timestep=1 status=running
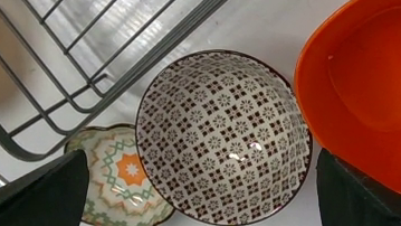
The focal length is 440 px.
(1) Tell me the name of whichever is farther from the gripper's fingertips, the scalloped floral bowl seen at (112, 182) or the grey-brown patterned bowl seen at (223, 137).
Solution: scalloped floral bowl
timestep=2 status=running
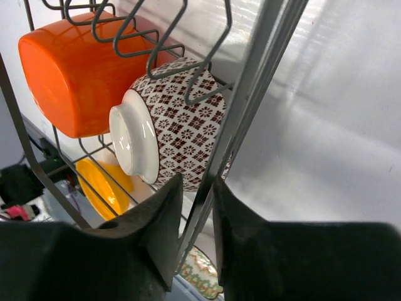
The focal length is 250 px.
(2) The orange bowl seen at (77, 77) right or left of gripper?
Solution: left
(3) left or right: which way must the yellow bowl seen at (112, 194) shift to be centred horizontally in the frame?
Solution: right
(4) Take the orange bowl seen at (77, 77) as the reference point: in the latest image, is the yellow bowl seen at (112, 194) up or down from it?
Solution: down
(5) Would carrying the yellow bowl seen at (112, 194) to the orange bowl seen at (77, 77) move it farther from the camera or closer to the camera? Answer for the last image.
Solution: closer
